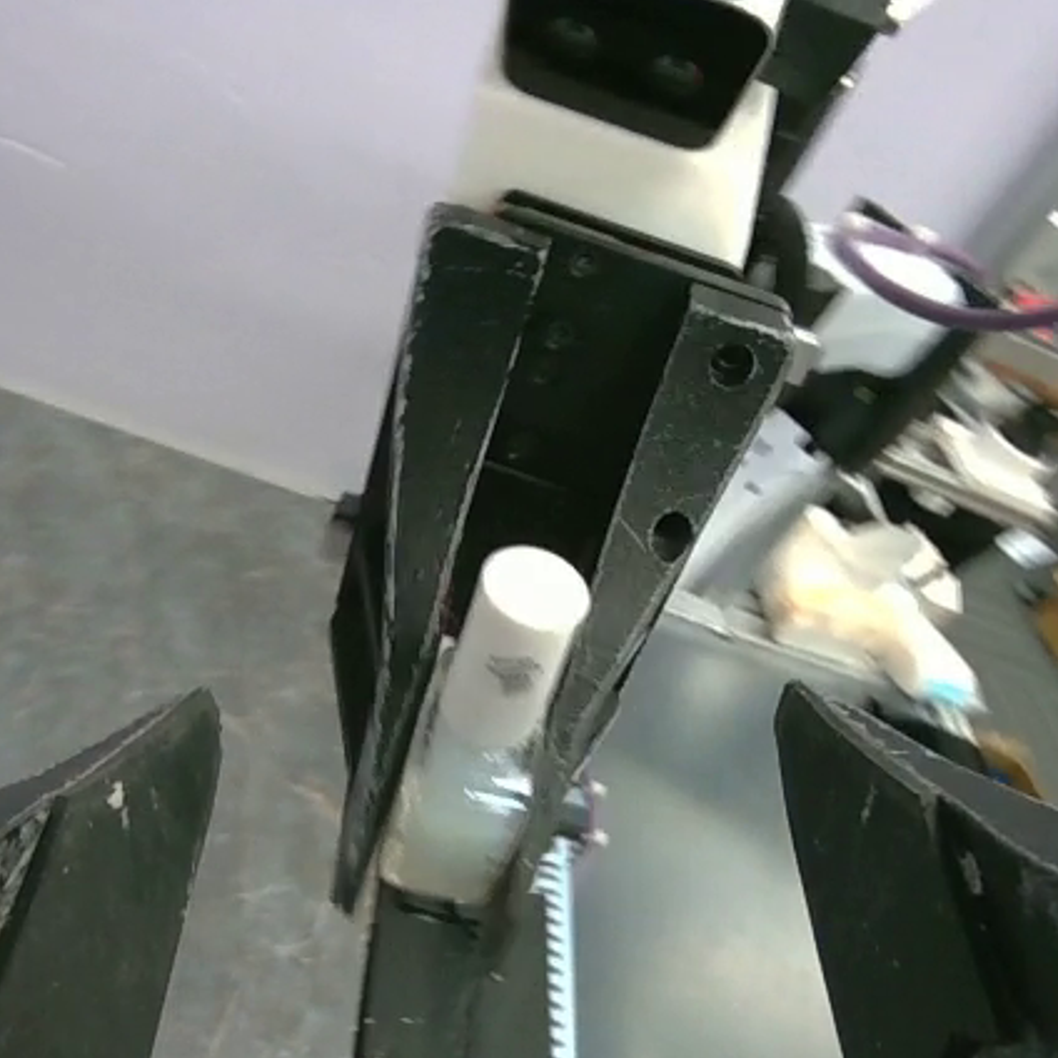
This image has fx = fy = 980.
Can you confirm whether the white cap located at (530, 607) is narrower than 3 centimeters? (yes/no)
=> Yes
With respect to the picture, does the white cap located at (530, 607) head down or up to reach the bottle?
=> Down
